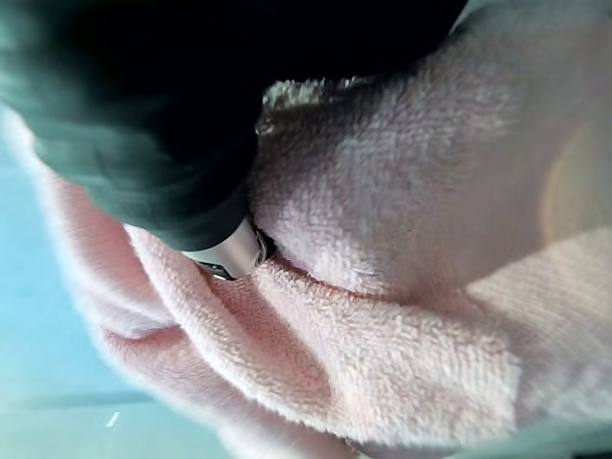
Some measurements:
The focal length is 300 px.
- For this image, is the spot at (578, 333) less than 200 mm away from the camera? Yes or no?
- yes
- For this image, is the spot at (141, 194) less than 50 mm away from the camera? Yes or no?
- no
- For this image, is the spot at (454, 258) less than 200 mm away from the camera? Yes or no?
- yes
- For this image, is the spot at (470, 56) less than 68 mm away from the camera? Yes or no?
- no
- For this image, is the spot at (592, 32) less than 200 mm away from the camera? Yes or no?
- yes
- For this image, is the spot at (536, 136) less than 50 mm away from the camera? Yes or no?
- no
